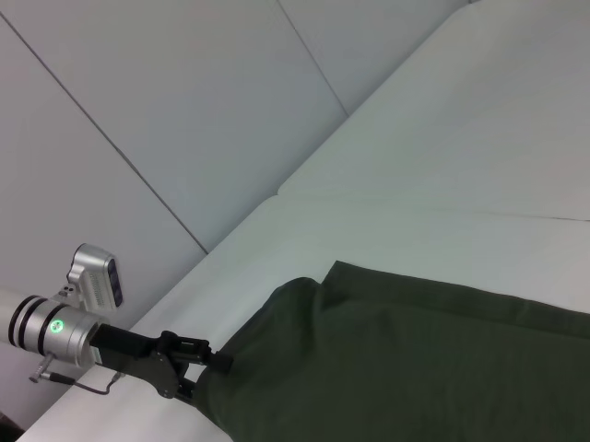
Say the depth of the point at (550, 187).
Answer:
0.563 meters
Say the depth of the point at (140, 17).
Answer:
0.879 meters
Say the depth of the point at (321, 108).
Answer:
1.074 meters
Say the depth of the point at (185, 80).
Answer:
0.927 meters
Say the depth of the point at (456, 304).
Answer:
0.507 meters
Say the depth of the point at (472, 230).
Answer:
0.580 meters
